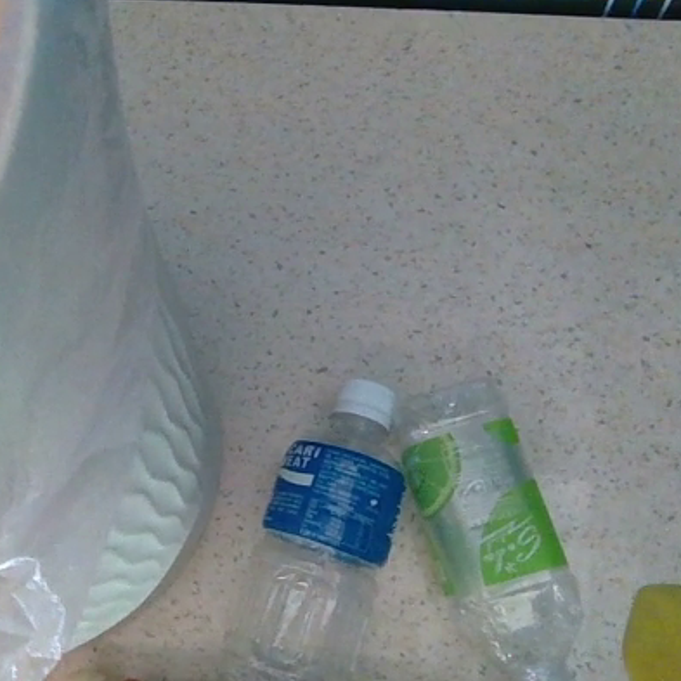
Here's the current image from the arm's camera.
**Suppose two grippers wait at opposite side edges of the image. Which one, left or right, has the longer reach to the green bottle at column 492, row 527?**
left

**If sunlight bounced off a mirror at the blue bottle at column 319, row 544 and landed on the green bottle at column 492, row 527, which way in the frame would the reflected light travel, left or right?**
right

